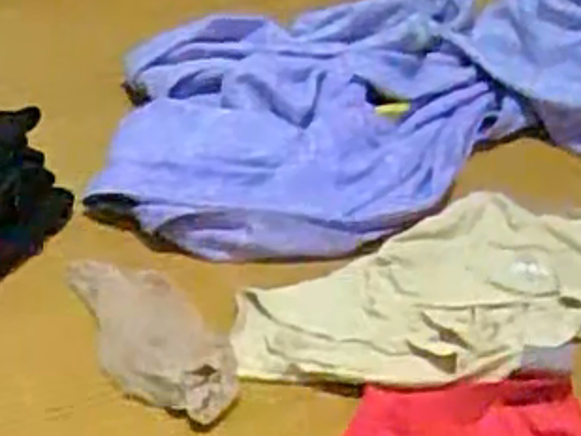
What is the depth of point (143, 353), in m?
0.703
